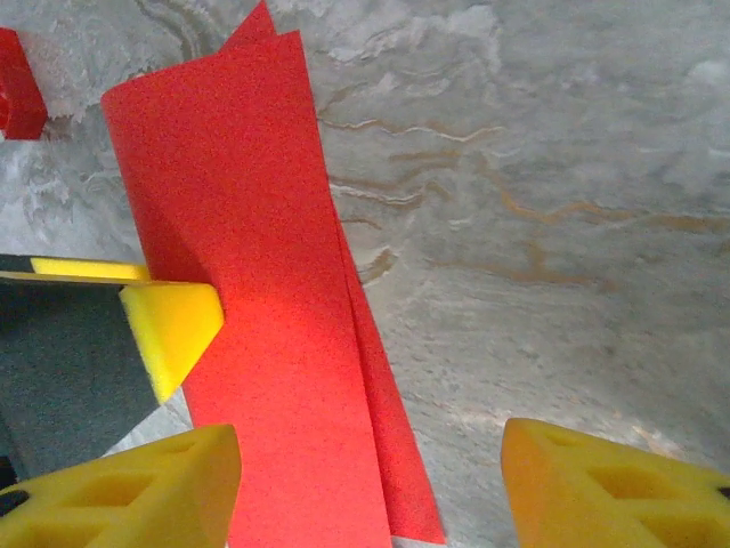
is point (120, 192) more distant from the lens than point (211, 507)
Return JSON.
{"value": true}
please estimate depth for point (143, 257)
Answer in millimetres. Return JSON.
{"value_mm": 241}
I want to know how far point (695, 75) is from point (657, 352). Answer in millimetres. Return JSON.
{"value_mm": 56}
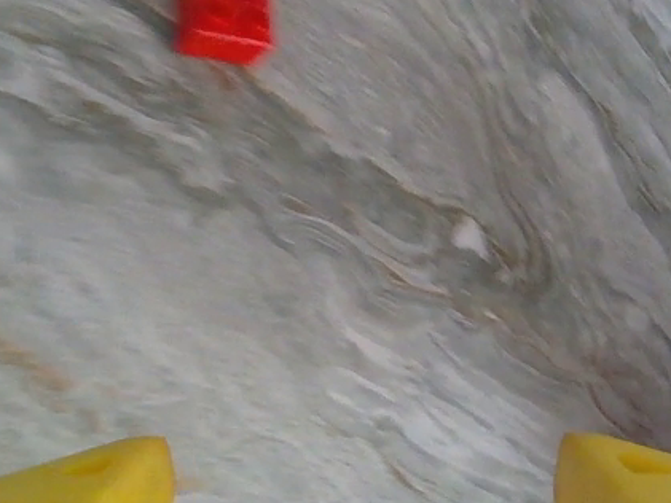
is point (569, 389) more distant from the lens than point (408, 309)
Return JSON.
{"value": true}
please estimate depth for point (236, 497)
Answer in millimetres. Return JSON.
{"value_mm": 215}
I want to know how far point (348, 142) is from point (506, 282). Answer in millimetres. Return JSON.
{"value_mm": 106}
